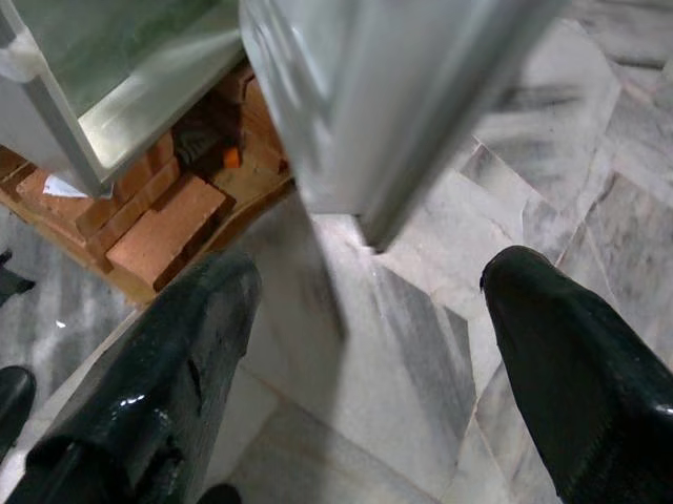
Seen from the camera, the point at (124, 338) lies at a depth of 6.1 cm.
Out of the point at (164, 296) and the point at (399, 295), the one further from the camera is the point at (399, 295).
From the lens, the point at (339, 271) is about 85.2 cm away.
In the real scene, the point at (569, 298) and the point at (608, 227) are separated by 116.1 cm, point to point.
